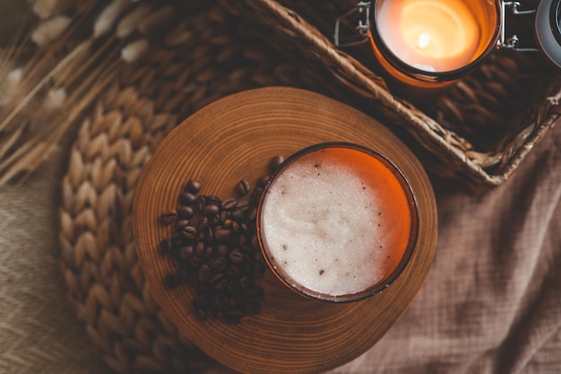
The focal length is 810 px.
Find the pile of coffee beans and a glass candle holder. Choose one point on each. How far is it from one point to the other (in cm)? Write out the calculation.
Pile of coffee beans: pixel (217, 249), depth ≈ 45.3 cm
Glass candle holder: pixel (337, 221), depth ≈ 42.2 cm
Difference in the image plane ≈ 6.7 cm
Depth difference = 45.3 − 42.2 = 3.1 cm
Straight-line distance = √(difference in the image plane² + depth difference²) = √(6.7² + 3.1²) = 7.4 cm
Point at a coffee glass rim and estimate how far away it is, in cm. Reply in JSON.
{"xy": [406, 253], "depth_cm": 41.6}
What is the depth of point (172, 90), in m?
0.525
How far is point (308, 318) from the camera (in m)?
0.454
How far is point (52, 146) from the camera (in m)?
0.523
